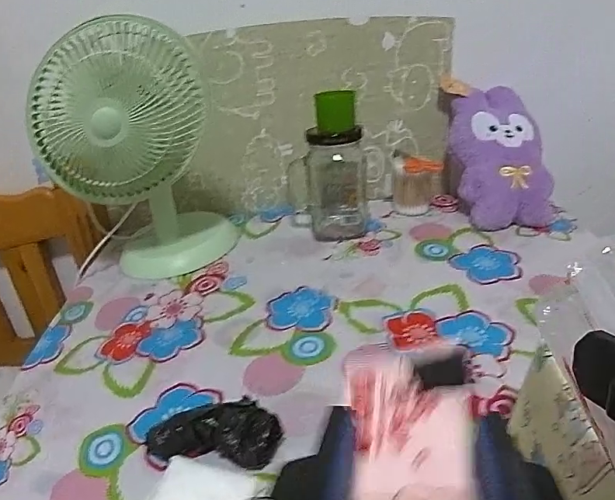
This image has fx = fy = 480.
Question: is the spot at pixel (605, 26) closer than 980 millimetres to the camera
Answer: Yes

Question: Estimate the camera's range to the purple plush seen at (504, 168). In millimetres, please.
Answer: 581 millimetres

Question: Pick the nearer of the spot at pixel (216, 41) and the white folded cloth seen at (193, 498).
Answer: The white folded cloth seen at (193, 498)

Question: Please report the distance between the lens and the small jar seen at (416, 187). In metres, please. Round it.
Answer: 0.65 metres

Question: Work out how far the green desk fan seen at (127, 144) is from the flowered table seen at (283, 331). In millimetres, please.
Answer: 254 millimetres

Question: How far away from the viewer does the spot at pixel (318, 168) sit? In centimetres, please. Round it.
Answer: 58 centimetres

